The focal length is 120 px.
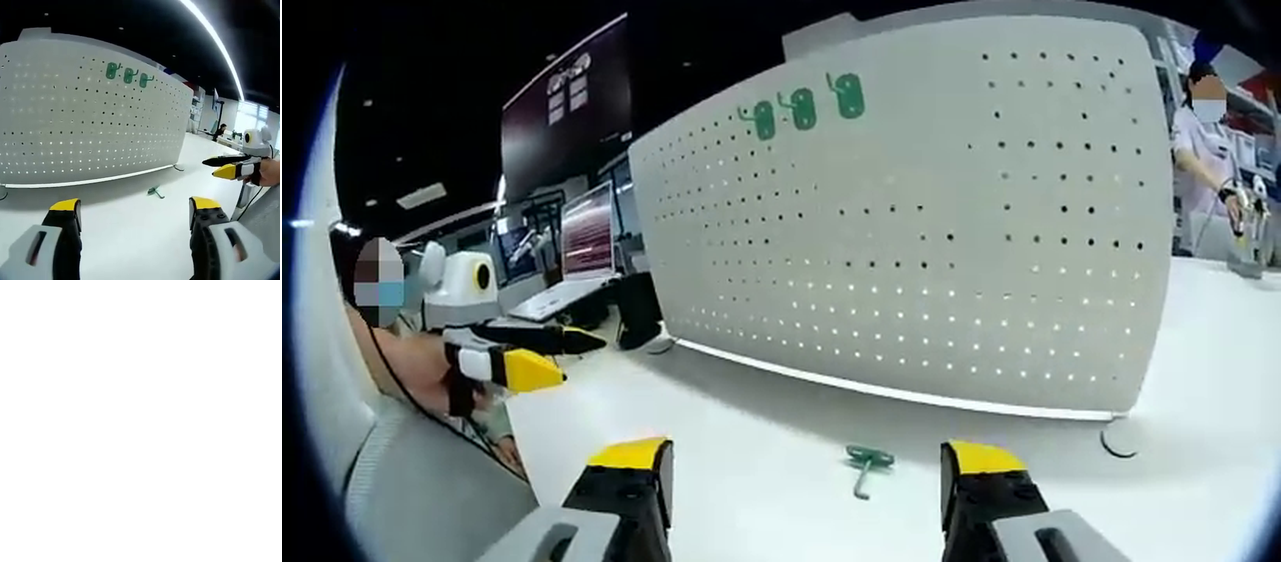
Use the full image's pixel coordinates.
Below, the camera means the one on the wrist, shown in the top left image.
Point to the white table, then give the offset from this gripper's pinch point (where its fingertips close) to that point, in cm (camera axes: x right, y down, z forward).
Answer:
(120, 227), offset (-2.8, 12.8, 8.4)

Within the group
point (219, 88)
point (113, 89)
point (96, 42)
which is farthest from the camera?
point (219, 88)

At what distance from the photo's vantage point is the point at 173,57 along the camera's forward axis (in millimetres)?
2790

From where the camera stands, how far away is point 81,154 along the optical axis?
0.291 m

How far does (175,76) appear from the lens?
3.863 meters

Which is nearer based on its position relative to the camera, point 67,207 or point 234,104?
point 67,207

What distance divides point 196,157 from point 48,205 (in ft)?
2.778

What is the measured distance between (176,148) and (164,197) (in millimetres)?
265

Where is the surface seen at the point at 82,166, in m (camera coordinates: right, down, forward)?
(-0.154, 0.073, 0.302)

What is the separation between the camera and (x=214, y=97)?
1.731m

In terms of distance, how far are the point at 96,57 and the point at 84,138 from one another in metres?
0.203

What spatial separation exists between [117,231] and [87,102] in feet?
0.949

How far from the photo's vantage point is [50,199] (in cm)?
21.6

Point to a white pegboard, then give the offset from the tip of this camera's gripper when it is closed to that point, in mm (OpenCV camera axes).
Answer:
(85,116), offset (-119, -108, 148)

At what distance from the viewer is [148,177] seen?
0.429 m

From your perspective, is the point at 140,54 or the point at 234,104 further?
the point at 234,104

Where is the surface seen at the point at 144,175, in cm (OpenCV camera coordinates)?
(1.9, 13.1, 44.0)

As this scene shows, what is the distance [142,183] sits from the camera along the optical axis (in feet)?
1.296

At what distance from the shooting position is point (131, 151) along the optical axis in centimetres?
39.0
